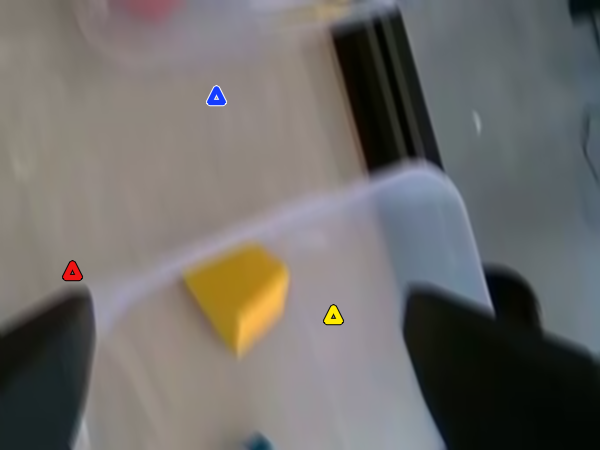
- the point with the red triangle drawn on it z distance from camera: 0.19 metres.
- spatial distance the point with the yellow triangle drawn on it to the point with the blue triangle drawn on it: 0.11 metres.
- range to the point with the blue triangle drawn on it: 0.24 metres.
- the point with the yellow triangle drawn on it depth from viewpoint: 0.27 metres.
